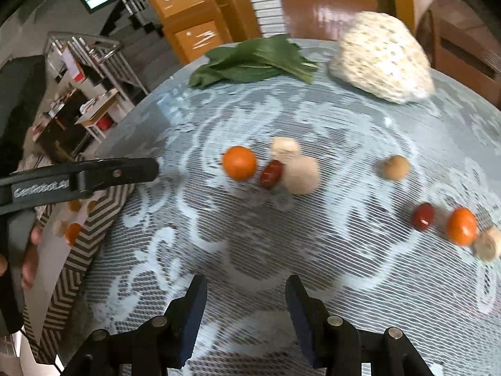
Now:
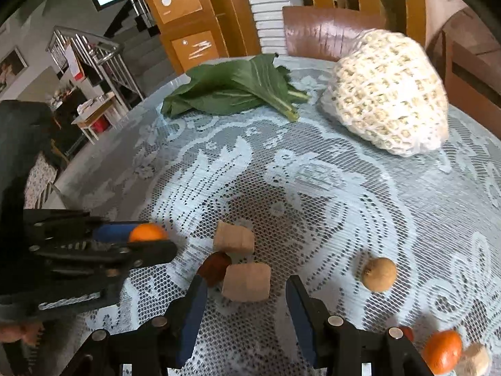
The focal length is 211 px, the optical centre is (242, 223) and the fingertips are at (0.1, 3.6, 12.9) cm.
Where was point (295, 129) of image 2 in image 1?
[312, 88]
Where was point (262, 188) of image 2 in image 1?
[294, 125]
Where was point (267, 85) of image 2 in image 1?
[285, 57]
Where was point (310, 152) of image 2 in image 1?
[327, 102]
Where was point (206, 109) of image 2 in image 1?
[235, 78]
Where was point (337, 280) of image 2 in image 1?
[364, 178]
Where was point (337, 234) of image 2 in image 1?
[358, 150]
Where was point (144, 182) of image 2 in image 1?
[188, 134]
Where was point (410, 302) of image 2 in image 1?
[425, 196]
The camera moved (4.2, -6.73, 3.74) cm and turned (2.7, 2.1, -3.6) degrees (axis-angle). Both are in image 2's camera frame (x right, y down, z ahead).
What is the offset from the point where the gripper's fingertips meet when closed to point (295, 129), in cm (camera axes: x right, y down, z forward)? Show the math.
Same point in image 1: (312, 88)
Lens distortion: too large to triangulate
Depth by eye ≈ 22.3 cm
Right of the camera ≈ 6.2 cm
Down from the camera ≈ -11.0 cm
Offset = (right, down, depth) - fingertips = (6.2, -11.0, 22.3) - (0.1, 3.6, 12.9) = (6.1, -14.6, 9.4) cm
Would closing now pinch that exact spot? no
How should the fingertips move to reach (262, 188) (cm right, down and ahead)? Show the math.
Same point in image 1: (294, 125)
Lens distortion: too large to triangulate
Depth by eye ≈ 19.2 cm
Right of the camera = (x - centre x) · depth / focal length = (262 - 242) · 19.2 / 211 = 1.8 cm
Down from the camera = (y - centre y) · depth / focal length = (188 - 223) · 19.2 / 211 = -3.2 cm
Offset = (right, down, depth) - fingertips = (1.8, -3.2, 19.2) - (0.1, 3.6, 12.9) = (1.7, -6.8, 6.3) cm
Would closing now pinch that exact spot? no
